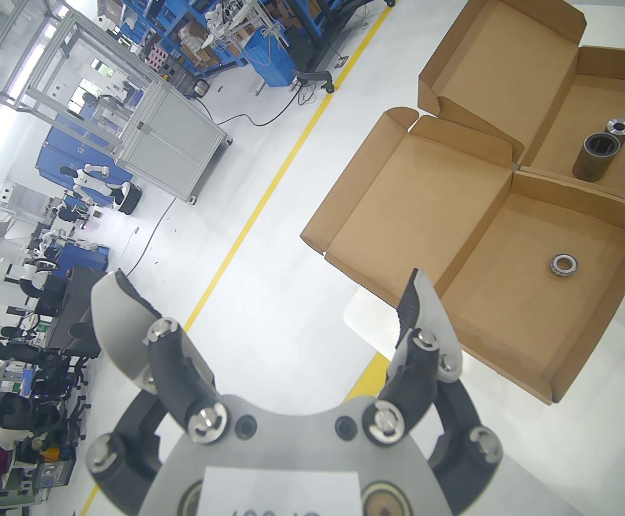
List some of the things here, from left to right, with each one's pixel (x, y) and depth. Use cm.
- black office chair: [49, 304]; 228.9 cm
- black office chair: [55, 378]; 257.4 cm
- open cardboard box: [206, 57]; 333.7 cm
- blue plastic bin: [266, 55]; 204.1 cm
- blue storage rack: [316, 18]; 198.2 cm
- open cardboard box: [527, 269]; 37.8 cm

